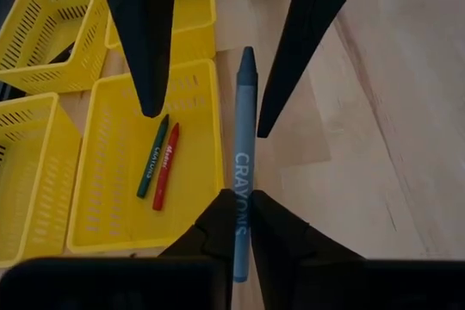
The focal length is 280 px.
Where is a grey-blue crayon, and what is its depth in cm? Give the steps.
Position in the image: (242, 155)
Endpoints: (240, 283), (247, 47)
Apparent size = √((247 - 240)² + (283 - 47)²) = 236 px
True size ≈ 8.9 cm
Distance = focal length × true size / apparent size = 280 × 8.9 / 236 = 10.6 cm
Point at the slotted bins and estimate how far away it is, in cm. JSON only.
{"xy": [121, 198], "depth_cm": 25.2}
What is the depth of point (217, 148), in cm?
20.3
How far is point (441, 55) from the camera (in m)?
0.26
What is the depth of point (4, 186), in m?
0.29
